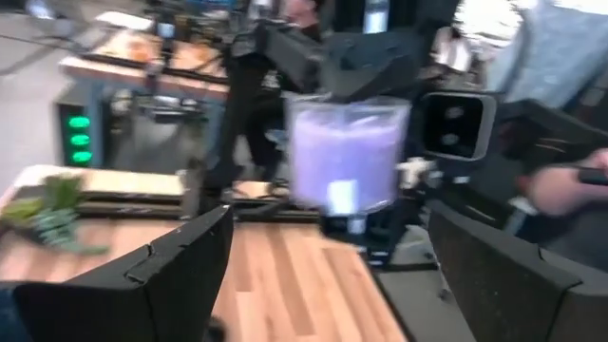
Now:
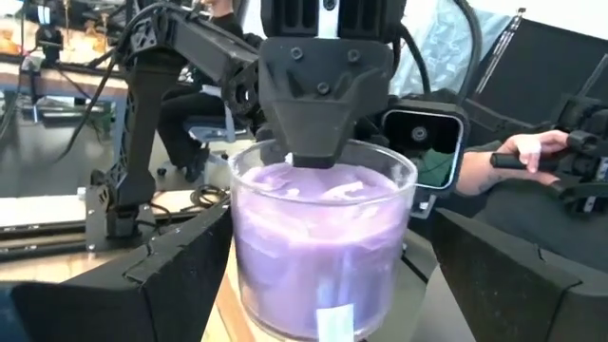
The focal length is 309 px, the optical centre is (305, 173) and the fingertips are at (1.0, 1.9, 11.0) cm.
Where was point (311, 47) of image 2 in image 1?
[361, 39]
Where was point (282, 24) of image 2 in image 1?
[344, 24]
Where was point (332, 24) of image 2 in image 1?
[381, 22]
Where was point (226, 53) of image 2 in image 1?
[306, 56]
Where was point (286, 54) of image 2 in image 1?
[342, 44]
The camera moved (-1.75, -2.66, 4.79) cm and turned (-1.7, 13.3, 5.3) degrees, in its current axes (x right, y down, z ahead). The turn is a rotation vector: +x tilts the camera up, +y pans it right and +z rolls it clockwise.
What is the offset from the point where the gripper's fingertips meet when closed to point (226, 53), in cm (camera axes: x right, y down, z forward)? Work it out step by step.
In image 1: (306, 56)
Lens distortion: small
Corrected for the turn = (306, 56) rotated by (1.7, -13.3, -5.3) degrees = (221, 45)
Parallax in y = 45 - 53 = -8 px, too small to triangulate
Depth by eye: about 31.1 cm
Right of the camera = (x - centre x) * depth / focal length = (226 - 305) * 31.1 / 309 = -8.0 cm
Down from the camera = (y - centre y) * depth / focal length = (53 - 173) * 31.1 / 309 = -12.1 cm
Offset = (right, down, depth) - fingertips = (-8.0, -12.1, 31.1) - (1.0, 1.9, 11.0) = (-9.0, -14.0, 20.1) cm
Between the fingers? no
